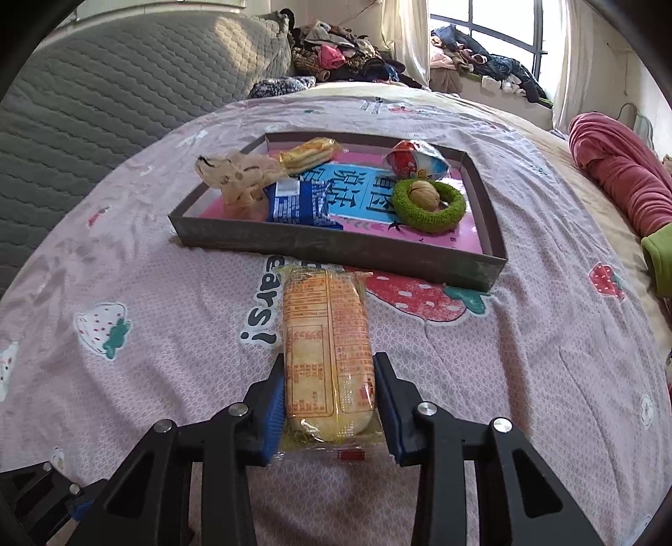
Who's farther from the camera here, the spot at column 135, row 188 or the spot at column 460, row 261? spot at column 135, row 188
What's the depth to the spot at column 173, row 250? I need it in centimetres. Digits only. 22.2
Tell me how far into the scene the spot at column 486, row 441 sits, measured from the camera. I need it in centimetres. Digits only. 6.2
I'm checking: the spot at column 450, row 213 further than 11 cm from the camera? Yes
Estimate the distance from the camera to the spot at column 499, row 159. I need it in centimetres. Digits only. 33.9
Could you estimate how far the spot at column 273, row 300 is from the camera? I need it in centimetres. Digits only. 17.9
